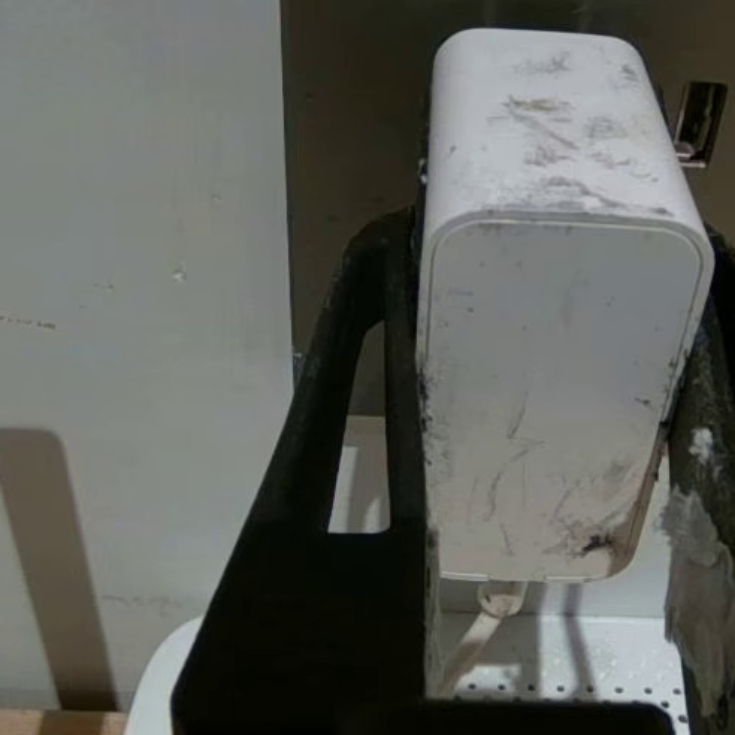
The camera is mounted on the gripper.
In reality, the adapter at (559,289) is 3.0 cm wide.
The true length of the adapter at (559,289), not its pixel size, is 7.1 cm.
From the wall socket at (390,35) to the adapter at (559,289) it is 5.9 cm.
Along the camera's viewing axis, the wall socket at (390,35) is 14.2 cm out.
